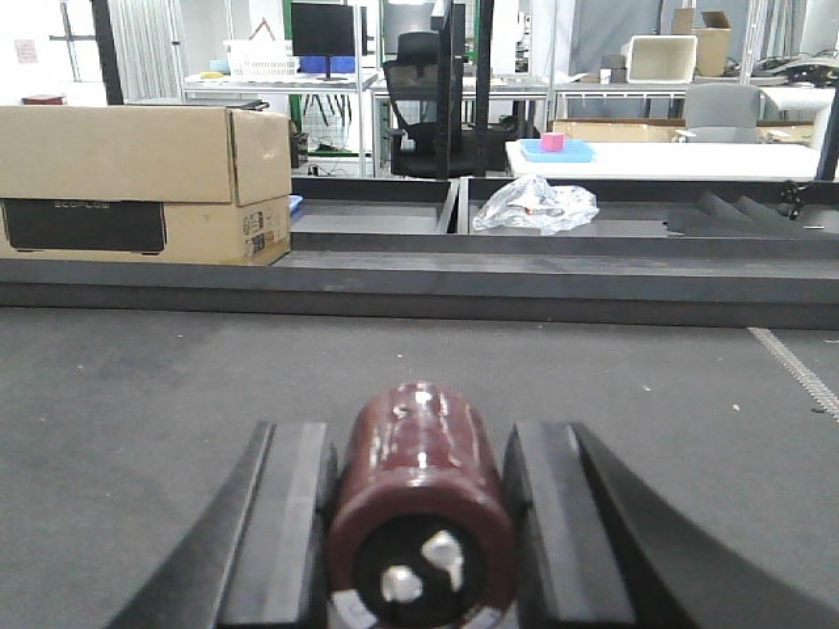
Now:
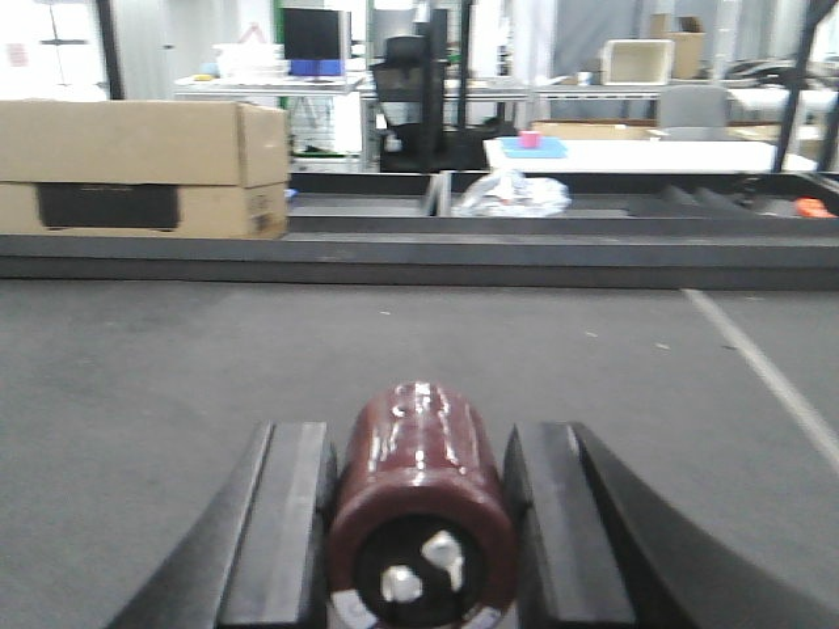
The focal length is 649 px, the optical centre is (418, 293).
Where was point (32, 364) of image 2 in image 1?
out of view
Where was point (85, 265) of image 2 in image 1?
[59, 293]
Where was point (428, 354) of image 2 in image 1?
hidden
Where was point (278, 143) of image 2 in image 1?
[279, 152]
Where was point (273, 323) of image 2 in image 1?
[269, 366]
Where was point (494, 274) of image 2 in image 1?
[526, 307]
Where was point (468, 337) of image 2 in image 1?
[498, 388]
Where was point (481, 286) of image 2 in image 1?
[511, 320]
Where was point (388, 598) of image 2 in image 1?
moved
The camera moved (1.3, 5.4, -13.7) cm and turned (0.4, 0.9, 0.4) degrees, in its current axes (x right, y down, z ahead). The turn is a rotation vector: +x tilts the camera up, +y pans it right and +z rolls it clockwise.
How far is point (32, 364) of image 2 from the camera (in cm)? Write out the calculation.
Match in image 1: out of view, so can't triangulate
Depth by eye: about 83.3 cm
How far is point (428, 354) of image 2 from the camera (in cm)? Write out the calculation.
Match in image 1: hidden, so can't triangulate
Depth by eye: about 84.5 cm
